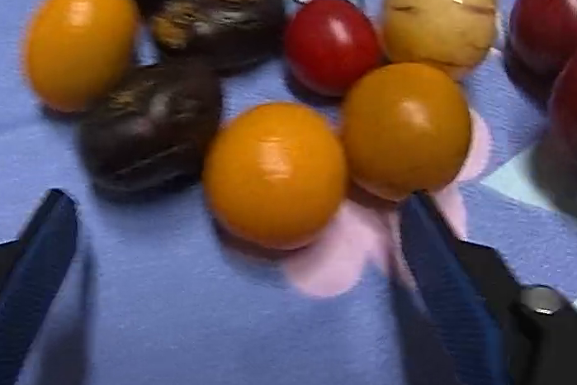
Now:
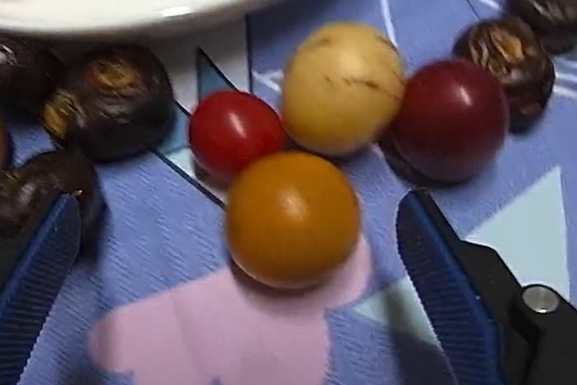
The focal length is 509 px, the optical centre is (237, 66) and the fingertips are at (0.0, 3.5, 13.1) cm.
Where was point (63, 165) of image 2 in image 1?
[188, 75]
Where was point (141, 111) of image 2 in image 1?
[264, 17]
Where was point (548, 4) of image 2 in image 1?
out of view
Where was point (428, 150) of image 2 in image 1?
[542, 52]
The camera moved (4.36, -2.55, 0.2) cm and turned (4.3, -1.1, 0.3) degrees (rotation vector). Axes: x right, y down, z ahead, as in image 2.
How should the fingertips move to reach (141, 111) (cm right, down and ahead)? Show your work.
In image 1: (264, 17)
Lens distortion: small
With the camera's turn undone = (264, 17) rotated by (-4.3, 1.1, -0.3) degrees = (274, 55)
Parallax in x = 274 - 141 = 133 px
Pixels from centre = 274 - 237 = 37 px
Depth = (focal length * move right - pixels from centre * move ahead) / parallax = (509 * 4.36 - 37 * 0.2) / 133 = (2219.24 - 7.4) / 133 = 2211.84 / 133 = 16.6 cm
Right of the camera = (x - centre x) * depth / focal length = (141 - 237) * 16.6 / 509 = -3.1 cm
Down from the camera = (y - centre y) * depth / focal length = (111 - 66) * 16.6 / 509 = 1.5 cm
From the fingertips = (right, down, depth) - fingertips = (-3.1, 1.5, 16.6) - (0.0, 3.5, 13.1) = (-3.1, -2.0, 3.5) cm
Would closing now pinch that exact spot? no
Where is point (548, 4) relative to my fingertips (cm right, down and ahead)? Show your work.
In image 1: out of view, so can't triangulate
Depth by eye ≈ 17.7 cm
Right of the camera ≈ 12.6 cm
Down from the camera ≈ -2.5 cm
From the fingertips = (right, down, depth) - fingertips = (12.6, -2.5, 17.7) - (0.0, 3.5, 13.1) = (12.6, -6.0, 4.6) cm
Would closing now pinch that exact spot? no
